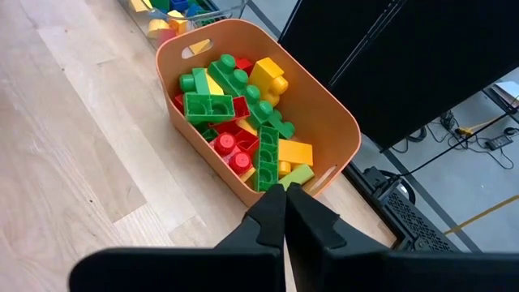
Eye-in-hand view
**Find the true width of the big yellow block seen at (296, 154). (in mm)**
It measures about 36 mm.

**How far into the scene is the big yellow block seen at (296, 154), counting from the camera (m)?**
Approximately 0.425 m.

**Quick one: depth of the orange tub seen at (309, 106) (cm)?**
Depth: 41.8 cm.

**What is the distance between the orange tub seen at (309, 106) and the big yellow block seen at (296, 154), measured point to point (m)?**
Best guess: 0.079 m.

